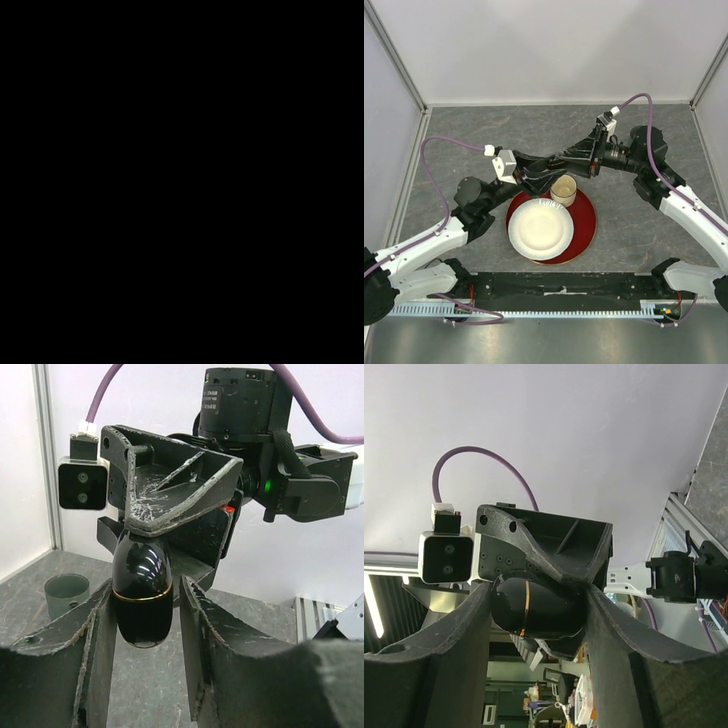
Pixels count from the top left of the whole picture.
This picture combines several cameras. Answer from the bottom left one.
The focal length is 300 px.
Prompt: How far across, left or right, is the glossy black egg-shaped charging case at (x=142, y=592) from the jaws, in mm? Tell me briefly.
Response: 2 mm to the left or so.

